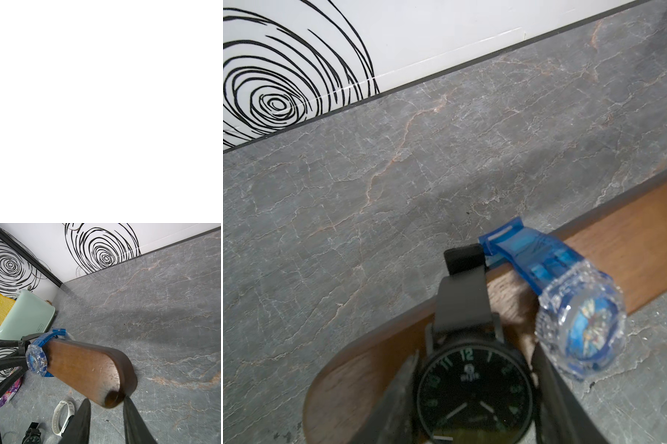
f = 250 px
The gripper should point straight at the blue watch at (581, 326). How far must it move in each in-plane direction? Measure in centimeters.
Right by 4.0 centimetres and up by 1.4 centimetres.
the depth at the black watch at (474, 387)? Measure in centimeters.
About 7.9 centimetres.
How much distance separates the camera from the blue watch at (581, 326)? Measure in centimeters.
About 9.3 centimetres.
